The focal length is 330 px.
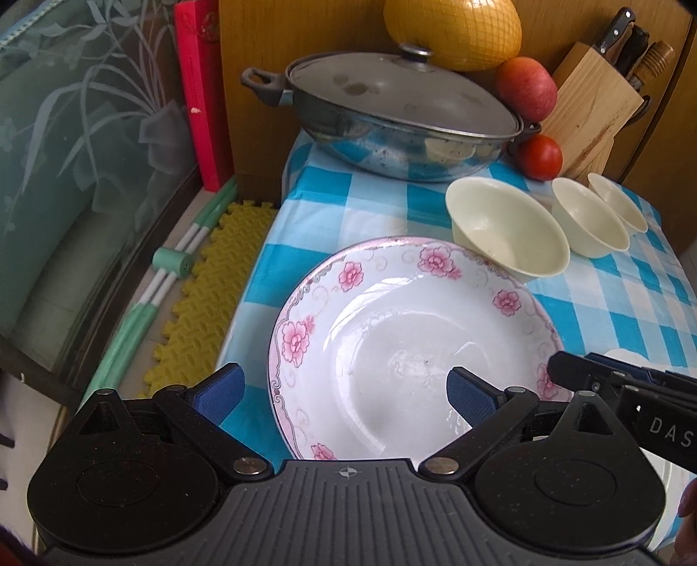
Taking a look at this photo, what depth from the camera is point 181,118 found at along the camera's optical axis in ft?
1.872

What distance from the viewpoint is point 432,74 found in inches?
10.89

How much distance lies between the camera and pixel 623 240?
0.267 meters

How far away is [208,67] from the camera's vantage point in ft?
1.608

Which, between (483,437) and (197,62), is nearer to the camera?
(483,437)

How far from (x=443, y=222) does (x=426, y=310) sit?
4.35 inches

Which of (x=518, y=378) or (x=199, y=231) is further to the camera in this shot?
(x=199, y=231)

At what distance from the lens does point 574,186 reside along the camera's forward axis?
307mm

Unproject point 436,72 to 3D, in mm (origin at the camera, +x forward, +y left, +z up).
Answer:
(282, -96, 239)

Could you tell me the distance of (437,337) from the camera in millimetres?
206

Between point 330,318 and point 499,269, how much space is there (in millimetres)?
121

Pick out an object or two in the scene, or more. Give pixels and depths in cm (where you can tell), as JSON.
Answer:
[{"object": "glass panel", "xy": [79, 131]}, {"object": "lidded steel pot", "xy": [401, 118], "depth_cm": 23.0}, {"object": "wooden knife block", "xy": [593, 109], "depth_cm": 29.4}]

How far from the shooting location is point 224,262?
602 millimetres

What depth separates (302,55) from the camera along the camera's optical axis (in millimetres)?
404

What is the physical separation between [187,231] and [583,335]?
0.713 metres

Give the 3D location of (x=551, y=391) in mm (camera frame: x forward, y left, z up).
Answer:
(170, -128, -61)

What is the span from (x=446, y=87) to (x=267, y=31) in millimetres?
317
